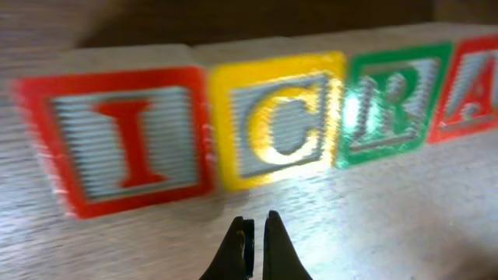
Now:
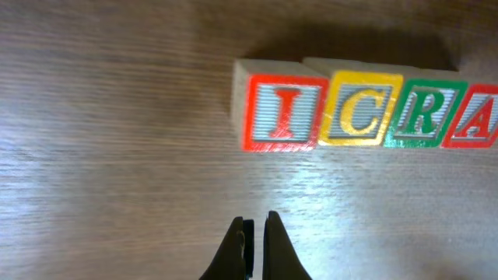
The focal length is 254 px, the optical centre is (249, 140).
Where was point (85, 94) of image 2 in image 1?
out of view
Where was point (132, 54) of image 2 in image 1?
out of view
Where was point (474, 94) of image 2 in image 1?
[464, 55]
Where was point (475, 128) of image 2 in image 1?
[472, 105]
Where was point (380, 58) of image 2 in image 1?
[317, 24]
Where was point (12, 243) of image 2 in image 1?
out of view
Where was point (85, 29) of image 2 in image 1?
out of view
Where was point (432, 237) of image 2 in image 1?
[431, 226]
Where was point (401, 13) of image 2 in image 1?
out of view
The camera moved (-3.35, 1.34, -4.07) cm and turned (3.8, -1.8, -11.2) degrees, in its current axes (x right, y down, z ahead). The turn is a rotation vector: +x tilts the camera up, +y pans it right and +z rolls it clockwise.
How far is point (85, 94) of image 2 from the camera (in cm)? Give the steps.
In image 1: out of view, so can't triangulate
Depth ≈ 10.4 cm
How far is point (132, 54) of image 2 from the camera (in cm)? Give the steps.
In image 1: out of view, so can't triangulate
Depth ≈ 10.0 cm
